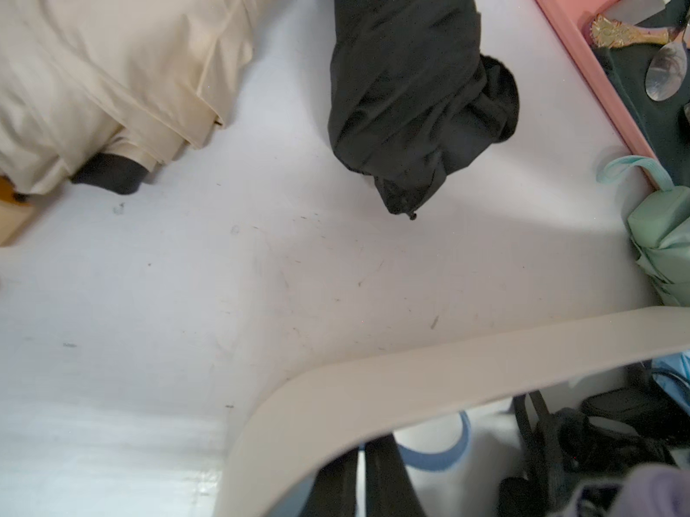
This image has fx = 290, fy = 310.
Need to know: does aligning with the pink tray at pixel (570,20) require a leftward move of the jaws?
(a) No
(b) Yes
a
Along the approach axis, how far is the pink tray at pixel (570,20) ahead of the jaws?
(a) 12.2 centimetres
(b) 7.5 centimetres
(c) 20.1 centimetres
c
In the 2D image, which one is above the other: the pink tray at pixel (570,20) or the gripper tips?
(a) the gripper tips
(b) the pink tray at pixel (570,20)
b
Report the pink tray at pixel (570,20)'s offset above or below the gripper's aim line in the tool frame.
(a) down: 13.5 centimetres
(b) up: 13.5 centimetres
b
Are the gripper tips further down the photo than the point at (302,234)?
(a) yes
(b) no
a
